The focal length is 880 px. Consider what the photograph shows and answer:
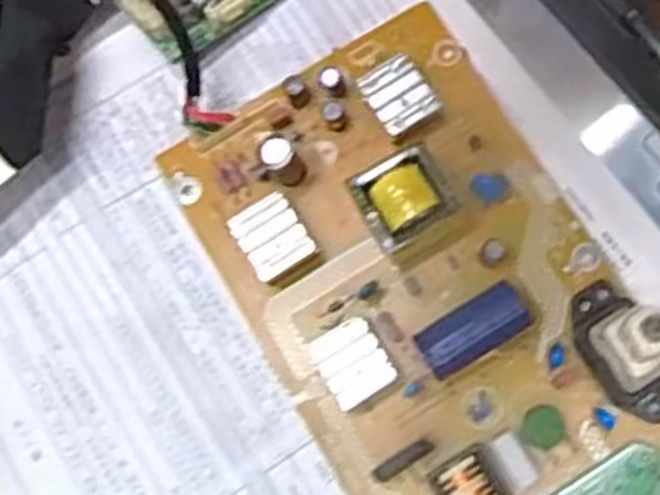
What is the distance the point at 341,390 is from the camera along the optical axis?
11.19 inches

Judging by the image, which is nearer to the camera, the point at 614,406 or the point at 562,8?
the point at 614,406

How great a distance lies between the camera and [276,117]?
0.318 m

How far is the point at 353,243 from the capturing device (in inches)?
12.02

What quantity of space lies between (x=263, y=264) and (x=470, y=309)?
0.228 ft

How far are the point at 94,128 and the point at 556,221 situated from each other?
0.168 m

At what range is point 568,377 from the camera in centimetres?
27.9

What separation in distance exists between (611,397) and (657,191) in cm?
7.3

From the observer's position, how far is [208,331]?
12.18 inches

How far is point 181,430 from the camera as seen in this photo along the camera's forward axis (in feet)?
0.998

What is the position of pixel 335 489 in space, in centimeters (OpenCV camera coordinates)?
(0.3, 7.9, 29.1)

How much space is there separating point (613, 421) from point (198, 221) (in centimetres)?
15.7

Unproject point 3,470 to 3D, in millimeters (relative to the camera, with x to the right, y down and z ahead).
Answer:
(-105, 73, 314)

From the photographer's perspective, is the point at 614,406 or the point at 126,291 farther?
the point at 126,291

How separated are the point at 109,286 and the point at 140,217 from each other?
2.6 centimetres

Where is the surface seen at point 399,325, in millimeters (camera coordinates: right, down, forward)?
(24, 26, 295)

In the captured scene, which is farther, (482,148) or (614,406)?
(482,148)

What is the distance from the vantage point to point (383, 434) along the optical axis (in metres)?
0.288

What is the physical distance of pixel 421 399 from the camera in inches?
11.34

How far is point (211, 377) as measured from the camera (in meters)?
0.306

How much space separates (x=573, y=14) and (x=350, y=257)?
0.401ft
